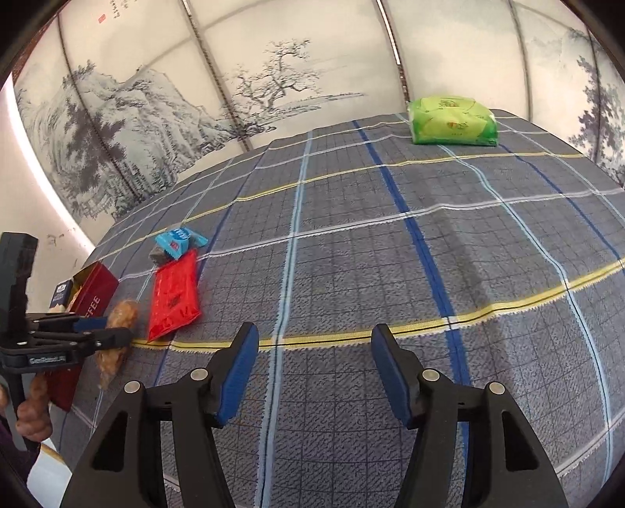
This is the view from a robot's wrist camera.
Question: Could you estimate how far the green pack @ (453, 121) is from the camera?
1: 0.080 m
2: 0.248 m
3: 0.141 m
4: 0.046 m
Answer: 2: 0.248 m

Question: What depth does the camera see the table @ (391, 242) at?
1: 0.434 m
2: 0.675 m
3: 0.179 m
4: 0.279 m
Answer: 3: 0.179 m

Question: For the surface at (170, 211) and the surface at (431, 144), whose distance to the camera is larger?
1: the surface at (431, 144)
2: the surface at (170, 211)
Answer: 2: the surface at (170, 211)

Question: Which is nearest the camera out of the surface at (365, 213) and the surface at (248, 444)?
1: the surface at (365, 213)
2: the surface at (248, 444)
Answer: 2: the surface at (248, 444)

